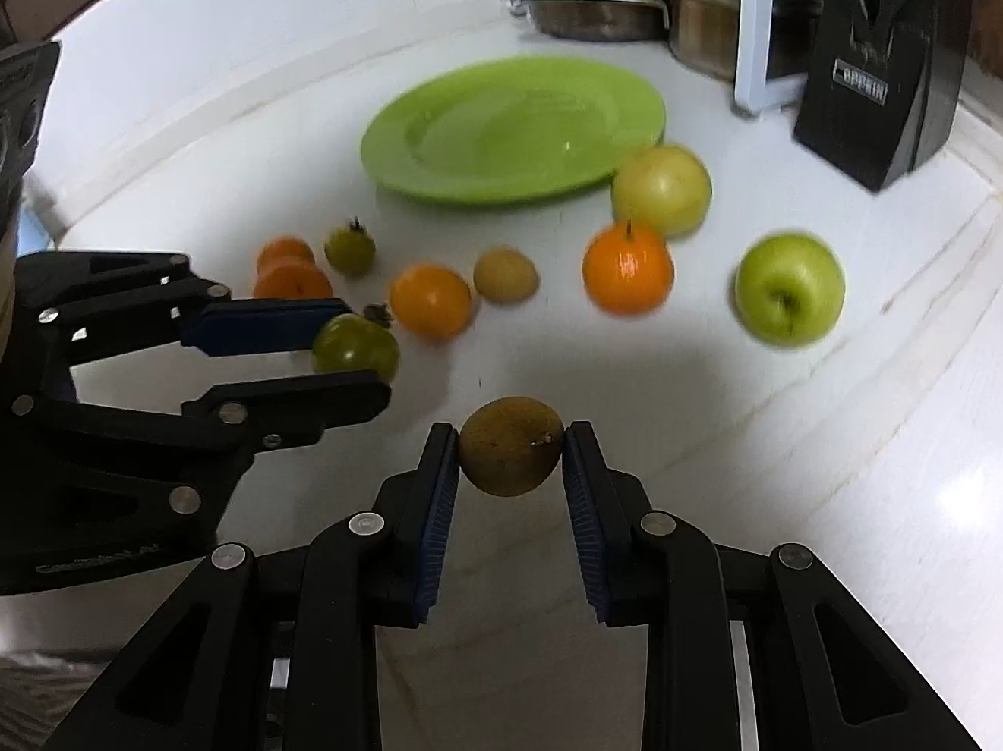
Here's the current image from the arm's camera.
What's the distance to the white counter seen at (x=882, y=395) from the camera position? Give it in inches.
6.2 in
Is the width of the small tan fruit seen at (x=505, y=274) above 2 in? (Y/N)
N
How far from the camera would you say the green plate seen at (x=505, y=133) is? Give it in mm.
324 mm
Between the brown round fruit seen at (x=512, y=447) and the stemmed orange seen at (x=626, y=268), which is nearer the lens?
the brown round fruit
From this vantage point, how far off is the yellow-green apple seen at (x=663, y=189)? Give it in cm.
20.7 cm
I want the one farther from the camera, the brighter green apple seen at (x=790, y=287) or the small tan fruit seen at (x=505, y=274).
the small tan fruit
